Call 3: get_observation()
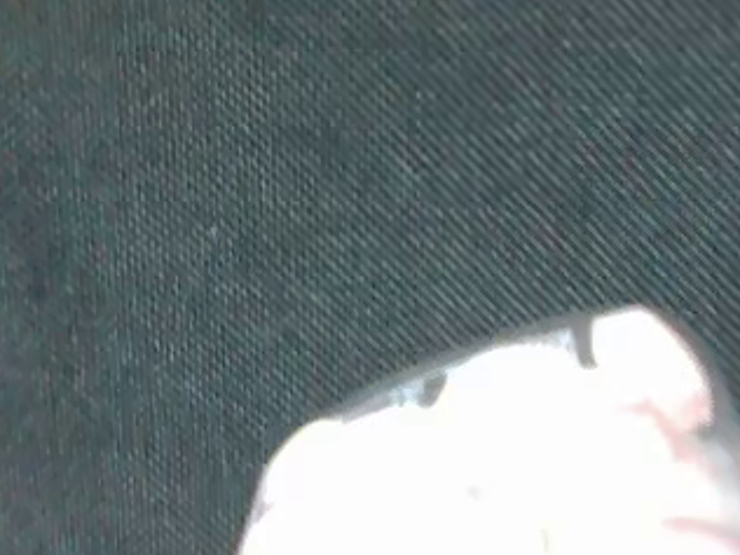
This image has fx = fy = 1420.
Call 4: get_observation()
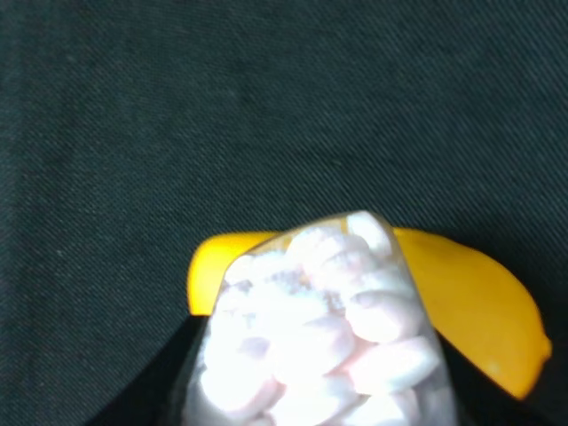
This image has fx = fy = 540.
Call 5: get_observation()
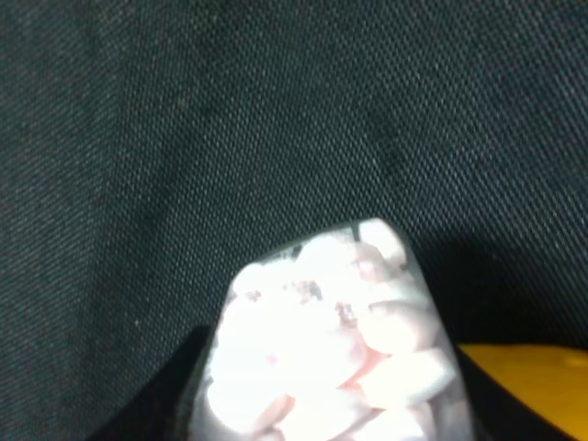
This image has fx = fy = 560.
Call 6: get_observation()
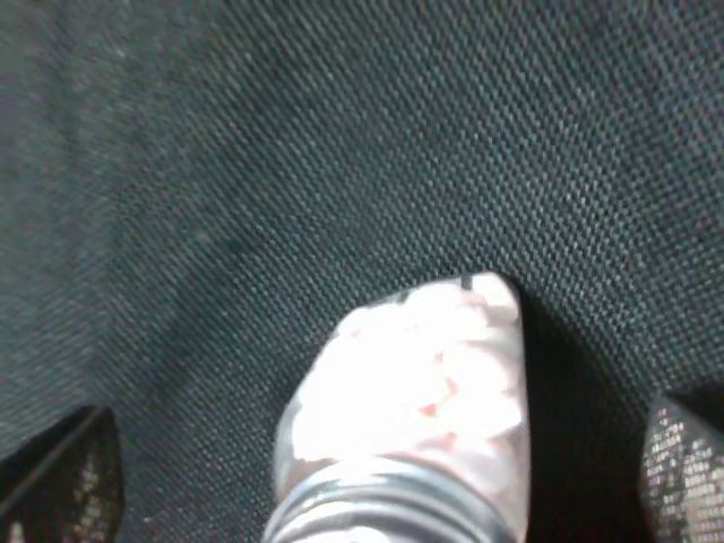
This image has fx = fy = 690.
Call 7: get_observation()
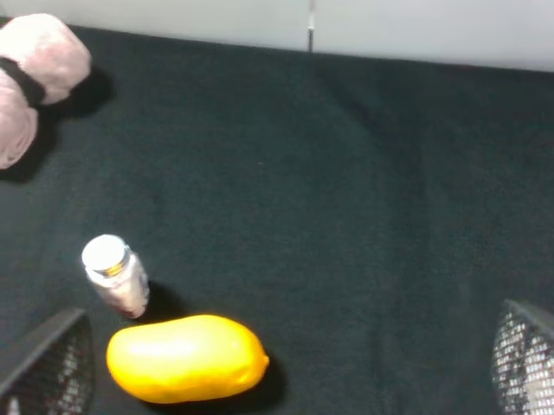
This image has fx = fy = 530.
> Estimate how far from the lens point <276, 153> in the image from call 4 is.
21cm
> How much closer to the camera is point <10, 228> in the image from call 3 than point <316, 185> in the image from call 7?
26cm
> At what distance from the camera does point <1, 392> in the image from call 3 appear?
29cm
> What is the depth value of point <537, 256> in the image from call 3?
27cm
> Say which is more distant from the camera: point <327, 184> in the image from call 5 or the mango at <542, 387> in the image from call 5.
point <327, 184> in the image from call 5
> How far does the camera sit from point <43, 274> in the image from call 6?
17cm
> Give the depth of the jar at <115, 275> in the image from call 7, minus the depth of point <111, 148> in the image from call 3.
13cm
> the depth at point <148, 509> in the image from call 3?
29cm
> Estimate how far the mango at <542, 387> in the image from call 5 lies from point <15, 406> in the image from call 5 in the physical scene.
19cm
